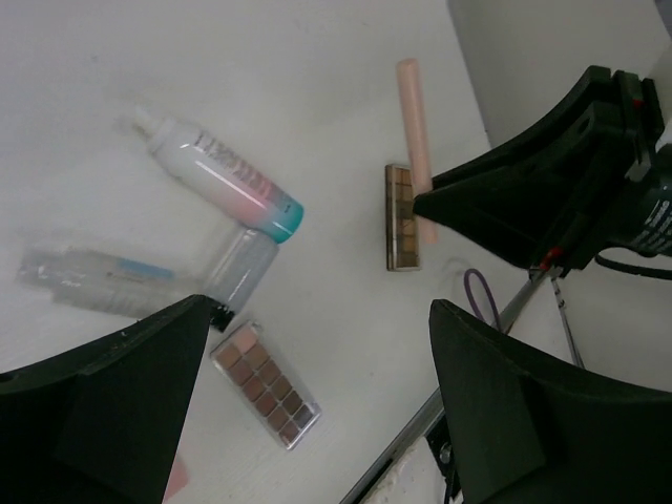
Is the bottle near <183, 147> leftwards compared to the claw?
yep

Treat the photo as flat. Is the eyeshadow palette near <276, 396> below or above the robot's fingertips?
below

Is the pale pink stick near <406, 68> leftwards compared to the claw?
nope

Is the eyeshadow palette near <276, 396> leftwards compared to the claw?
yep

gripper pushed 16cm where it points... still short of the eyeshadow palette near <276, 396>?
nope

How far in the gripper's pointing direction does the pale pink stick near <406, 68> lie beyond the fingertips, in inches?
5.1in

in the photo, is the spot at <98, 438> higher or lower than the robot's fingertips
lower

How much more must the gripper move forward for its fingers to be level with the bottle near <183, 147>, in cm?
17.6cm

